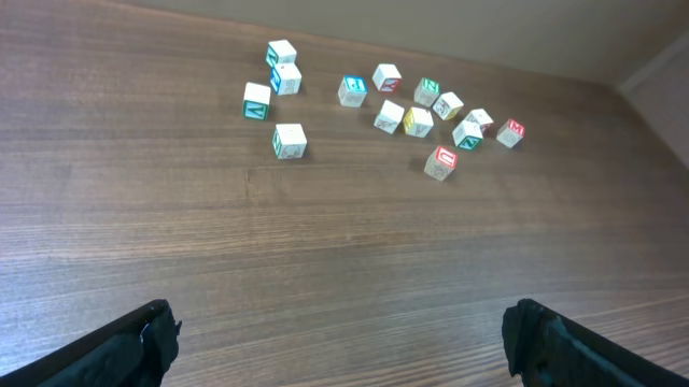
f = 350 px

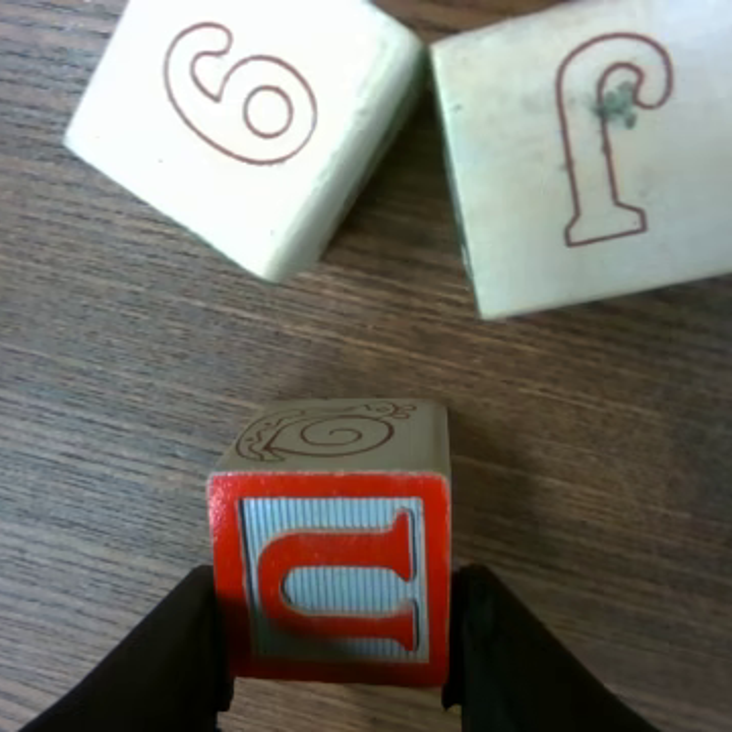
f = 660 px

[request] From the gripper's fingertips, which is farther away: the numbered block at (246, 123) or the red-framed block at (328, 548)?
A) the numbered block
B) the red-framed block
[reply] A
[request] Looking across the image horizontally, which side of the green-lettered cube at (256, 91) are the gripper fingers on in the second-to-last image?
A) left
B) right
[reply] B
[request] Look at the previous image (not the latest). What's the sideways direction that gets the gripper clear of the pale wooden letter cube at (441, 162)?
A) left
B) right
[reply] A
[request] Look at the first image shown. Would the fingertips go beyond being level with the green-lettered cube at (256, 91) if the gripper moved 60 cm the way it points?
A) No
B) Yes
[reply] B
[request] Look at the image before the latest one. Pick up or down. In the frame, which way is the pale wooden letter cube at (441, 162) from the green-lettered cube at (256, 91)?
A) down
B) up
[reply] A
